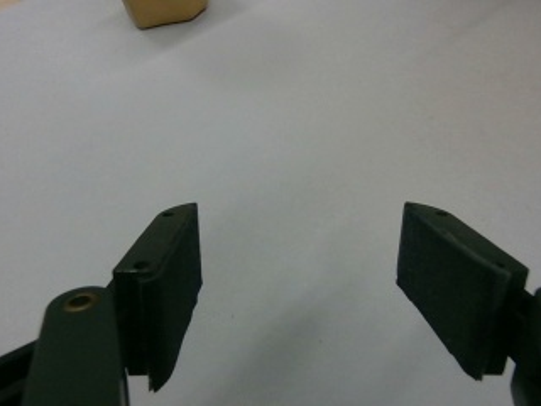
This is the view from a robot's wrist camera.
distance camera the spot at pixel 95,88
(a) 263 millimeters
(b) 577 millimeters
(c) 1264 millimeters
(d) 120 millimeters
a
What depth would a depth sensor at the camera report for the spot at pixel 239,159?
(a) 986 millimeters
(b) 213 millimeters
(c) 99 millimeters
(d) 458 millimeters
b
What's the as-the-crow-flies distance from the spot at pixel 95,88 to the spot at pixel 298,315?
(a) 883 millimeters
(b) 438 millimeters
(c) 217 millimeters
c
